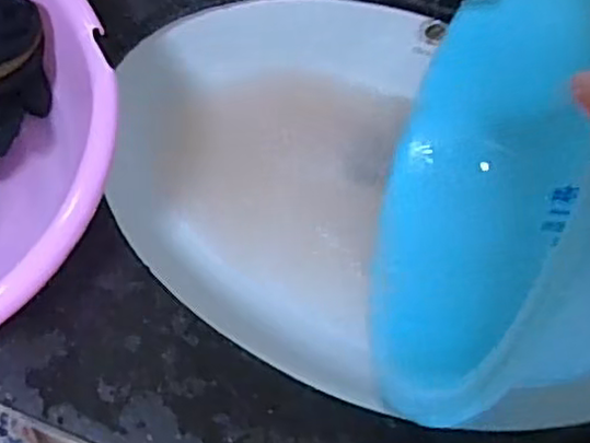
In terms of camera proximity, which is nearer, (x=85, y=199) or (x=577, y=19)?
(x=85, y=199)

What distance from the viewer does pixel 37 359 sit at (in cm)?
47.8

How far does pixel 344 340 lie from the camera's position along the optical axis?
606mm

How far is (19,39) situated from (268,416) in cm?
30.0

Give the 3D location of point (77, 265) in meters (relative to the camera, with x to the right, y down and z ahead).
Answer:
(-0.153, 0.031, 0.499)

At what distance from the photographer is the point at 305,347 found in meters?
0.59

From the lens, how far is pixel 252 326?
0.59 m

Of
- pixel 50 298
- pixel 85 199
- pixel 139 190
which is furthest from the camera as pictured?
pixel 139 190

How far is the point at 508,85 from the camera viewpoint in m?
0.57

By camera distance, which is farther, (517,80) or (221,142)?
(221,142)

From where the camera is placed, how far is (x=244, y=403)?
19.32 inches

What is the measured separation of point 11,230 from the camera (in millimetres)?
510

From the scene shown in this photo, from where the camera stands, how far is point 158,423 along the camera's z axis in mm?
475

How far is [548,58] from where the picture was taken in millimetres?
544

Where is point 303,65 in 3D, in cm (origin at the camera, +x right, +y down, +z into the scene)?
(0.8, -15.6, 72.4)

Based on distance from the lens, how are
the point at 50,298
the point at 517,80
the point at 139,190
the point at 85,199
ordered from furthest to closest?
the point at 139,190, the point at 517,80, the point at 50,298, the point at 85,199

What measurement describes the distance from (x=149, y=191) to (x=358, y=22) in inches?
10.60

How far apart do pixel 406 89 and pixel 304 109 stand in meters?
0.10

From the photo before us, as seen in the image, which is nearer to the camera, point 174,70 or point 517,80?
point 517,80

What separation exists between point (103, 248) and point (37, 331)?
0.07 m

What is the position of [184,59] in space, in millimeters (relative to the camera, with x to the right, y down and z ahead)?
(-103, -151, 664)

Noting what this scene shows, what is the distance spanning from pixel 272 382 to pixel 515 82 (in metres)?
0.29

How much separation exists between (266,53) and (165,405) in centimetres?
36.6
